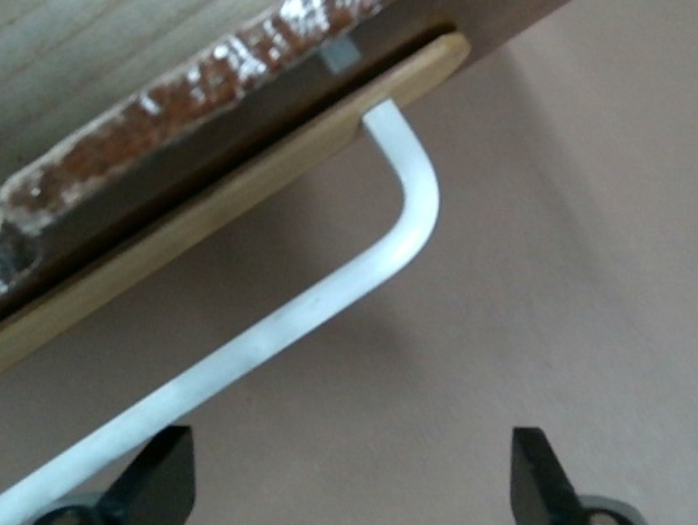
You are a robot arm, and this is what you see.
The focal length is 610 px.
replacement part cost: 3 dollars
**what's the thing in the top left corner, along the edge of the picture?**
it looks like a pale wooden surface with a rough, shiny reddish-brown edge.

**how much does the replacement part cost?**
3 dollars

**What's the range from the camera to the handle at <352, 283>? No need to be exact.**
120 millimetres

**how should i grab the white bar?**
close the fingers around the long straight section, away from the bend, and pull gently.

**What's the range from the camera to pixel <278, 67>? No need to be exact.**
85 millimetres

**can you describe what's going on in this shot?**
a bent white bar is fixed to a light wooden strip and runs diagonally down to the lower left, over a plain brownish-grey surface. a wooden surface with a rough, glossy brown edge fills the top left. two dark gripper fingers poke in from the bottom.

